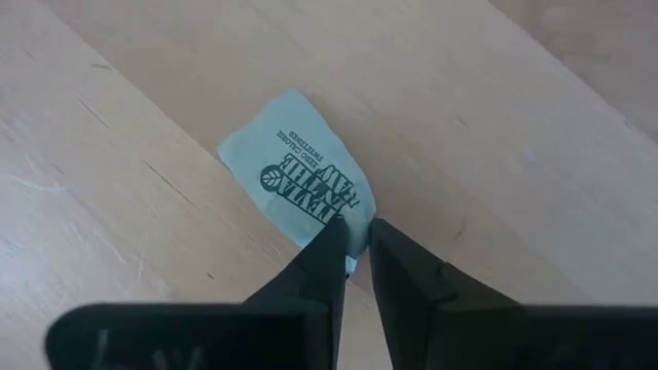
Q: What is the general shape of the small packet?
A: Roughly rectangular, with curled edges.
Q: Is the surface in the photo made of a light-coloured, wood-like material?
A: Yes, the surface has a light, wood-like appearance.
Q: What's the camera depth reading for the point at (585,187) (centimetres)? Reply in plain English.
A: It's about 9.8 centimetres away.
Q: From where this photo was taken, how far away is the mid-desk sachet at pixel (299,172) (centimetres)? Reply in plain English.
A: Around 10.8 centimetres.
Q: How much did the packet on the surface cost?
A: The cost of the packet cannot be determined from the photo.
